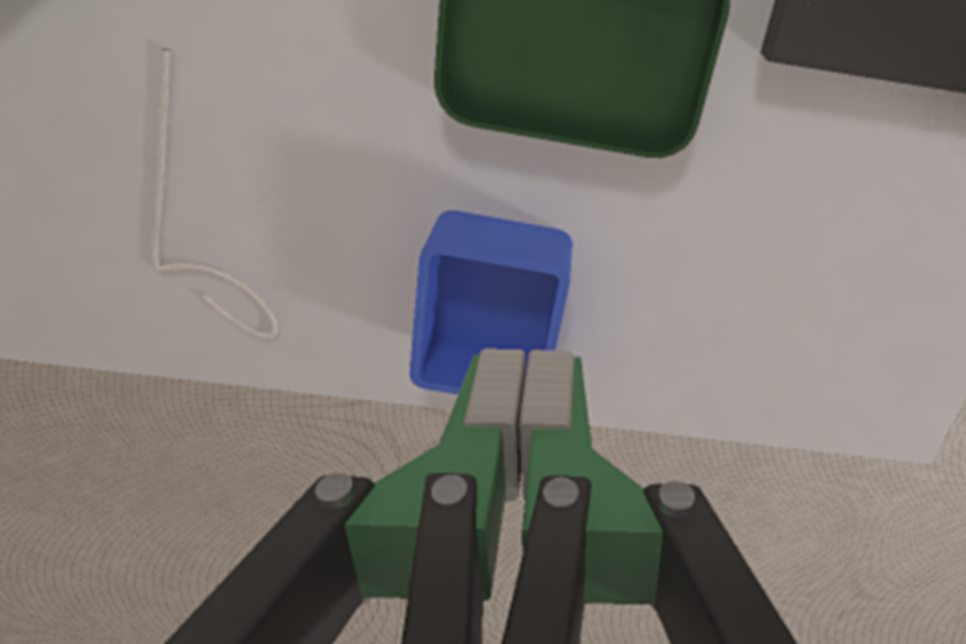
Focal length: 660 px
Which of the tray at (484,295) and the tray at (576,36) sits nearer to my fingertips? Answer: the tray at (576,36)
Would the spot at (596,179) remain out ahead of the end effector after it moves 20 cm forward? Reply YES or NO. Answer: YES
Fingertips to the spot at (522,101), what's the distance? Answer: 28.2 cm
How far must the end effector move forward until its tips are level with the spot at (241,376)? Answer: 28.2 cm
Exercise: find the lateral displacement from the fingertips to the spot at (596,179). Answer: 1.4 cm to the right
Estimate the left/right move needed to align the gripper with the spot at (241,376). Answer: 24.7 cm to the left
